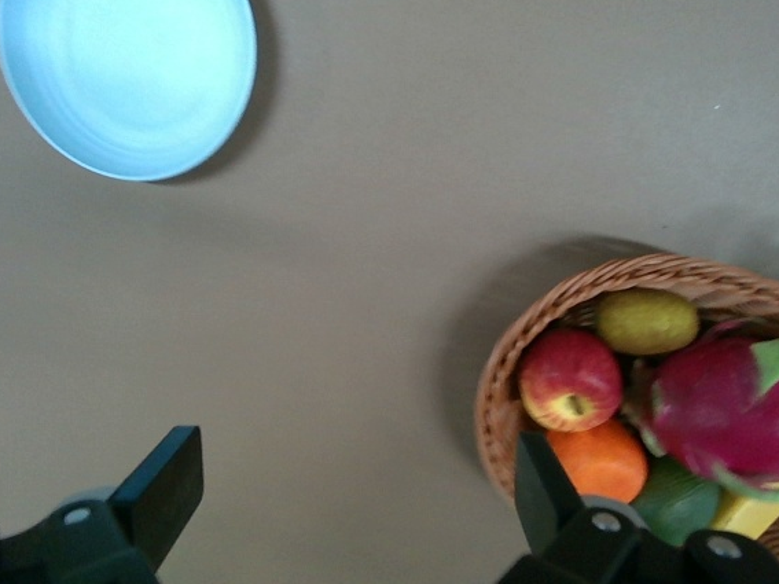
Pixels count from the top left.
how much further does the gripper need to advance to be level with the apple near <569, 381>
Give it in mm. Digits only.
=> 194
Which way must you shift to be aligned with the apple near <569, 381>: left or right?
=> right
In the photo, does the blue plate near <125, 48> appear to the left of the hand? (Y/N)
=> Y.
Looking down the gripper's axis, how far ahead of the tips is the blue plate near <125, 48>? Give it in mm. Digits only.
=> 259
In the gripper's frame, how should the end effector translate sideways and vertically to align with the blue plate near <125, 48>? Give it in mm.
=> 195 left, 202 up
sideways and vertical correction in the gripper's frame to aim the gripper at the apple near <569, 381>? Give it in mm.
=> 130 right, 37 down
